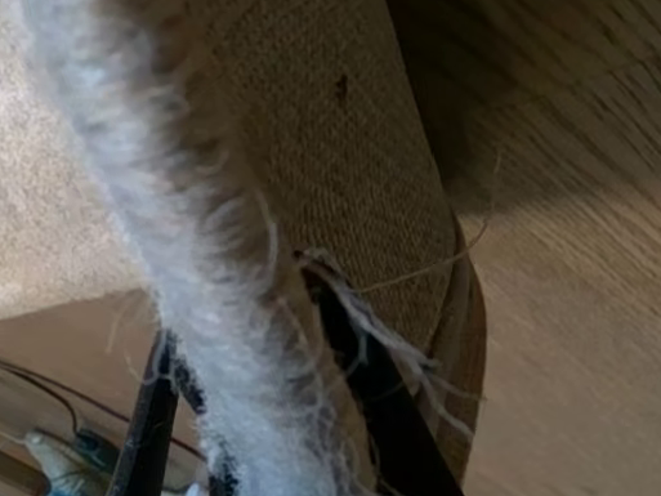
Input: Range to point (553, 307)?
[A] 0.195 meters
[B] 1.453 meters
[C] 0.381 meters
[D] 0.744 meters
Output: C
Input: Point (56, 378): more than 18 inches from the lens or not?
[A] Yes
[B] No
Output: A
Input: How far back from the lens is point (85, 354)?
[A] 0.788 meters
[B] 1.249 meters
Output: A
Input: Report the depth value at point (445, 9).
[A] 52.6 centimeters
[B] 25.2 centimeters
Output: B
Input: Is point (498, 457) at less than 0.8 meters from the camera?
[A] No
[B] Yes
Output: B
